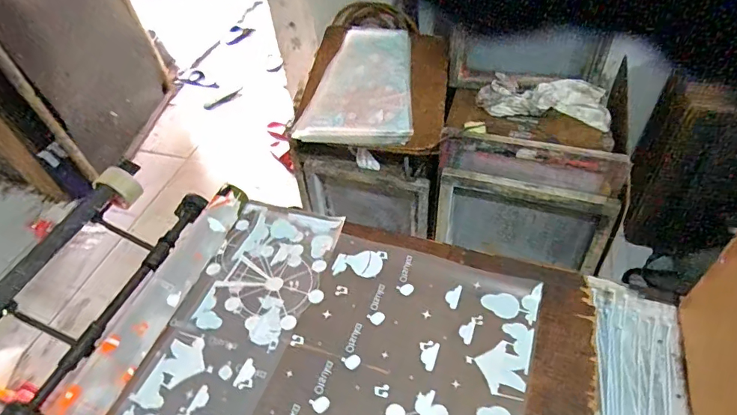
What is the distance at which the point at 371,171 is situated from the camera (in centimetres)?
143.4

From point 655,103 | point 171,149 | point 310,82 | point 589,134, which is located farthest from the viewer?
point 171,149

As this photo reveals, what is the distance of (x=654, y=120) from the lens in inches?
68.48

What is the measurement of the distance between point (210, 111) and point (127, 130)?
1.482 ft

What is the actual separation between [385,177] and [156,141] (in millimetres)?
1590

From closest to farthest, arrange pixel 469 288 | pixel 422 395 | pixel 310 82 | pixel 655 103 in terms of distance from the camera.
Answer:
1. pixel 422 395
2. pixel 469 288
3. pixel 310 82
4. pixel 655 103

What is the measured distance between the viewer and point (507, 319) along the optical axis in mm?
754

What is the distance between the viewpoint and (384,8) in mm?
1646

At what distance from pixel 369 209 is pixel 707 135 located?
1204 millimetres

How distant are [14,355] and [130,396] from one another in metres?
1.28

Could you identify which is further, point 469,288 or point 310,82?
point 310,82

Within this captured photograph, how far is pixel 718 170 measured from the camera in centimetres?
152.0

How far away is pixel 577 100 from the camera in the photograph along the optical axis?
141.8 centimetres

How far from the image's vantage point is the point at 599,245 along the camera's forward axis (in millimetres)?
1251

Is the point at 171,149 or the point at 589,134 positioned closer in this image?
the point at 589,134

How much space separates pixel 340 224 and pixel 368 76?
73.6 centimetres

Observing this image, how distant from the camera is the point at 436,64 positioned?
1.53 meters

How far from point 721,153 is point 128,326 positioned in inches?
71.46

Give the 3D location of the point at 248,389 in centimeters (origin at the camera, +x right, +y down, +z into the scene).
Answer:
(-19.2, 29.0, 71.4)

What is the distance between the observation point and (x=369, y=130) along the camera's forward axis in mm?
1342

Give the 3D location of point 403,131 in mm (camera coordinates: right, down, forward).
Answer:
(101, -221, 1303)

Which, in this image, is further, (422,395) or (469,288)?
(469,288)

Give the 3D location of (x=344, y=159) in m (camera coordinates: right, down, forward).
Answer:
(-0.078, -0.154, 1.428)
